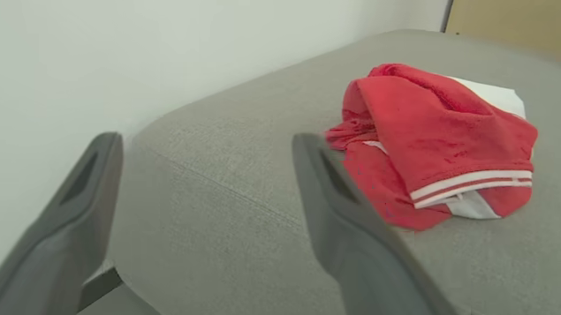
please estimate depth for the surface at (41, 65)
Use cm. About 46.1 centimetres from the camera.
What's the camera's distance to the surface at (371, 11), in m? Estimated at 1.171 metres.
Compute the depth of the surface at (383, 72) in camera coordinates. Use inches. Depth: 18.7 inches.
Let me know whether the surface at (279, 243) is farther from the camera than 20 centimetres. Yes
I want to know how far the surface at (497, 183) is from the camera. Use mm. Close to 408 millimetres.
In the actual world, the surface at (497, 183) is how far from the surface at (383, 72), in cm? approx 14.9 centimetres
